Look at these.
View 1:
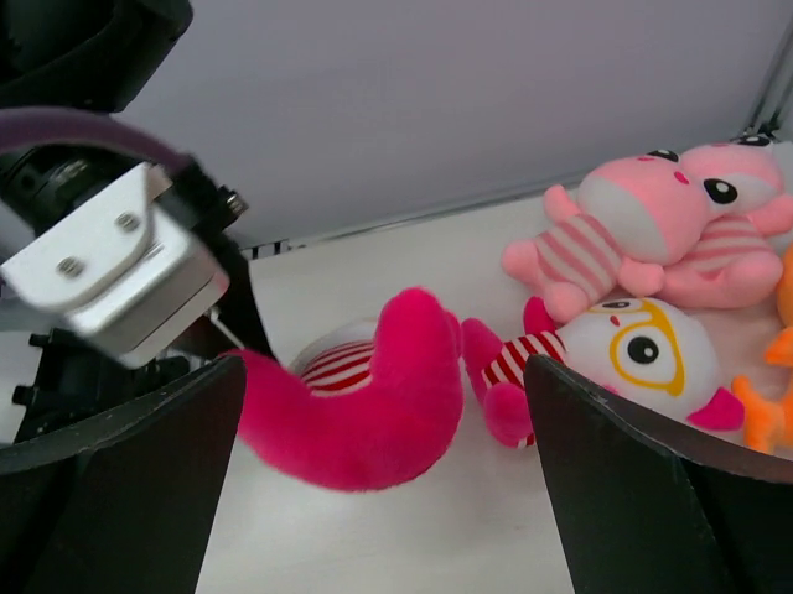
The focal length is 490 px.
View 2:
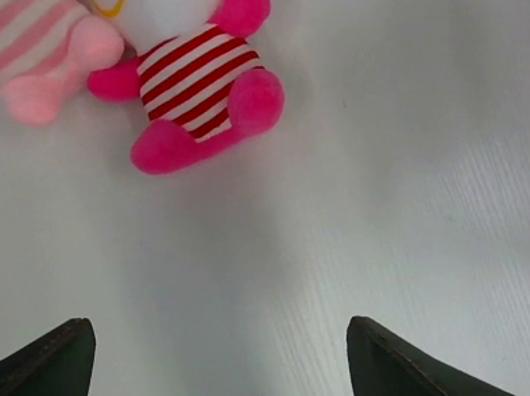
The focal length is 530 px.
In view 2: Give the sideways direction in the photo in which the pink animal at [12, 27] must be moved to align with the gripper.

right

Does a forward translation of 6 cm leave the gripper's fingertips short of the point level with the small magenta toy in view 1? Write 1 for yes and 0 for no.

1

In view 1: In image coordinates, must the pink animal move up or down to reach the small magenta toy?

down

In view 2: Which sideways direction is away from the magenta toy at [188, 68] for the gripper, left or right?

right

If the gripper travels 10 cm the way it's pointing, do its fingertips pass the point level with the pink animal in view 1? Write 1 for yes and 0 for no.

0

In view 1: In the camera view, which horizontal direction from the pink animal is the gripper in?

left

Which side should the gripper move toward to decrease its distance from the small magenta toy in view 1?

right

